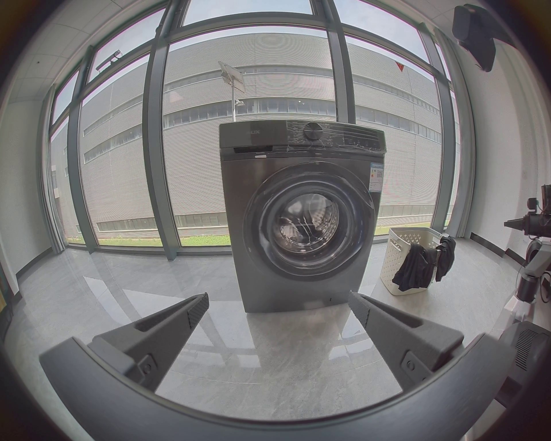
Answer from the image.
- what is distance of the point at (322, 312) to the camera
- 67.0 centimeters
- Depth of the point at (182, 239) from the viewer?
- 126.3 centimeters
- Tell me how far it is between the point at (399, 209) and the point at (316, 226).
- 133.5 centimeters
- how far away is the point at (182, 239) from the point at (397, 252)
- 165.1 centimeters
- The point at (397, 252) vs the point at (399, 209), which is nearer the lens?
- the point at (397, 252)
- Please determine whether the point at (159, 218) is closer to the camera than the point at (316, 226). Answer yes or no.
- no
